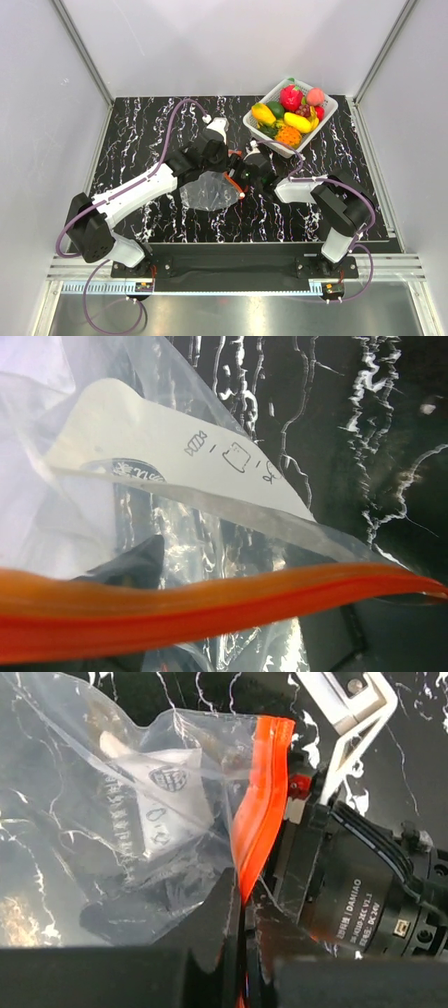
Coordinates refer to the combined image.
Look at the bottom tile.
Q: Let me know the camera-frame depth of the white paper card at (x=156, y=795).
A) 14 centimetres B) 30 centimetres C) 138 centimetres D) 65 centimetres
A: B)
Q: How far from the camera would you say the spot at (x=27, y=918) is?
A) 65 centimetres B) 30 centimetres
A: B)
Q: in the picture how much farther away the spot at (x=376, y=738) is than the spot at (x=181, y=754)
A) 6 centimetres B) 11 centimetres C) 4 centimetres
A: A)
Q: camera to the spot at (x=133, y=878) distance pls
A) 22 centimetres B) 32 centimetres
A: B)
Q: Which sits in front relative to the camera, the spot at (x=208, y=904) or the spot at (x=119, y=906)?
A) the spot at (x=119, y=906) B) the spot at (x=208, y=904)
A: B)
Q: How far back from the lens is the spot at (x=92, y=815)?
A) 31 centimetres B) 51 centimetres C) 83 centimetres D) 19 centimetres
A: A)
